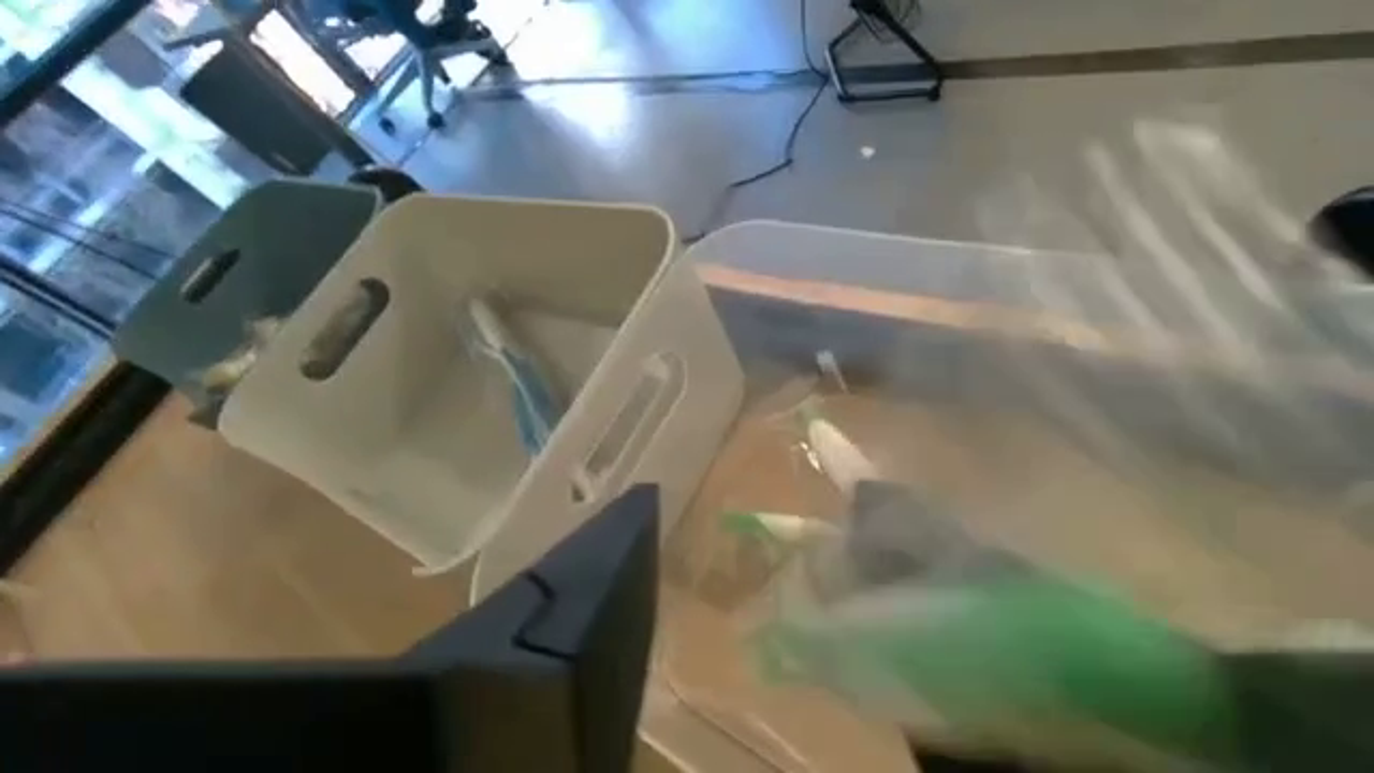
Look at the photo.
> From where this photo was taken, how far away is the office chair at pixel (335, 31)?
266.9cm
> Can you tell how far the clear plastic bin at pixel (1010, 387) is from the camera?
21.1cm
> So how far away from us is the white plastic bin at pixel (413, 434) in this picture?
34.4cm
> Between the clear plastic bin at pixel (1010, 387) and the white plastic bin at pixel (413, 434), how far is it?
27.3cm
